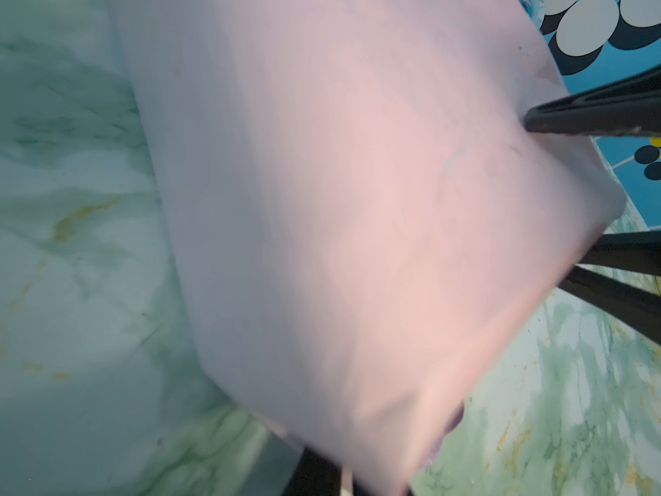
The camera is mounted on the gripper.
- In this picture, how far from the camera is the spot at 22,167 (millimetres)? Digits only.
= 85
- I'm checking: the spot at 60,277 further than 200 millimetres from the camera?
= No
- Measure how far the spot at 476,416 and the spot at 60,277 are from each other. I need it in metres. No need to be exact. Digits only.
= 0.17
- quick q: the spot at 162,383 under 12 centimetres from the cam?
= Yes
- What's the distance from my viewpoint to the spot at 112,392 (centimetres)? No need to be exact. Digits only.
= 8
